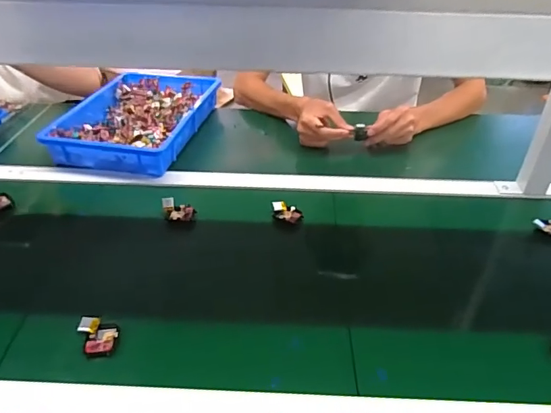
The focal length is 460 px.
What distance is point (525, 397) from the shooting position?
535mm

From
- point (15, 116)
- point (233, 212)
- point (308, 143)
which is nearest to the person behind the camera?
point (233, 212)

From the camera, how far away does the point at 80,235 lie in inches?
28.52

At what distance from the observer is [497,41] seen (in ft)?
0.919

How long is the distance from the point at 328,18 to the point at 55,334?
478 mm

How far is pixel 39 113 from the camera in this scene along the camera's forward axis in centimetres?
104.2

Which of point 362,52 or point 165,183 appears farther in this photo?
point 165,183

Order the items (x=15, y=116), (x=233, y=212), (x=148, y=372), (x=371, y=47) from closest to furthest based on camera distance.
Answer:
(x=371, y=47)
(x=148, y=372)
(x=233, y=212)
(x=15, y=116)

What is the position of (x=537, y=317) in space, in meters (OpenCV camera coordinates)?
(0.516, 0.219, 0.911)

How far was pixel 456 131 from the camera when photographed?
1.084 metres

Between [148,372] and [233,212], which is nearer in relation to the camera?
[148,372]

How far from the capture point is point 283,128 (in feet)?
3.282

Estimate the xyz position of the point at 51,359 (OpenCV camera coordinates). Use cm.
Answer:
(-25.5, 17.4, 52.7)

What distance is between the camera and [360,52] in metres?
0.283

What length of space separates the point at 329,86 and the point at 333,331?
0.676m

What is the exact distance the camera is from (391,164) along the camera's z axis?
3.065 ft

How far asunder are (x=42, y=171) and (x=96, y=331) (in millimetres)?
410

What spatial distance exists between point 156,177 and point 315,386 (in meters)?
0.475

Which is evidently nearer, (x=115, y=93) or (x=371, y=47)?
(x=371, y=47)

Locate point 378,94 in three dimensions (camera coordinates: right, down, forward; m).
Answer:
(0.246, -0.269, 1.107)

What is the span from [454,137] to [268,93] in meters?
0.455

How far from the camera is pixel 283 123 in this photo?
1015 millimetres

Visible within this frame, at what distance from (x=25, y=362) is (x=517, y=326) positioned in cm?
87.8
